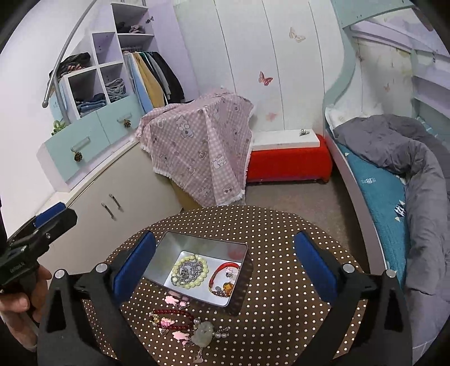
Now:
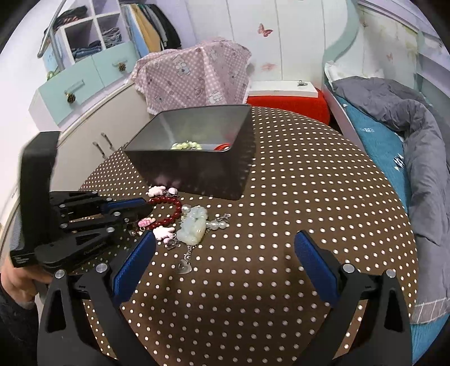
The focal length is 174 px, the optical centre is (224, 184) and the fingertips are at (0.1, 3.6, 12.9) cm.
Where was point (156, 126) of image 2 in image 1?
[164, 240]
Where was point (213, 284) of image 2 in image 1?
out of view
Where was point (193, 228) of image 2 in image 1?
[203, 337]
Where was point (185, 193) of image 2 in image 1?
[195, 306]
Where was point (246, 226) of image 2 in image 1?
[241, 336]
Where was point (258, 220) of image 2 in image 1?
[250, 333]
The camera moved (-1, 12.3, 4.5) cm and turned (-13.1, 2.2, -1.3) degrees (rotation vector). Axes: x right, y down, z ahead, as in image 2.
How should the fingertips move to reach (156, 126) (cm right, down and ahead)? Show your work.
Same point in image 1: (164, 240)
Lens distortion: too large to triangulate
Depth ≈ 23.5 cm
Right of the camera ≈ -10.1 cm
Down from the camera ≈ -8.5 cm
Offset = (right, down, depth) − fingertips = (-10.1, -8.5, 23.5) − (0.1, 3.6, 12.9) = (-10.2, -12.1, 10.6) cm
Between the fingers? no
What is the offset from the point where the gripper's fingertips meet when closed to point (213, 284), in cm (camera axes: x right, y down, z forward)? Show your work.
Same point in image 1: out of view, so can't triangulate
Depth ≈ 13.5 cm
Right of the camera ≈ -1.0 cm
Down from the camera ≈ 8.9 cm
Offset = (right, down, depth) − fingertips = (-1.0, 8.9, 13.5) − (0.1, 3.6, 12.9) = (-1.1, 5.3, 0.6) cm
Between the fingers? no
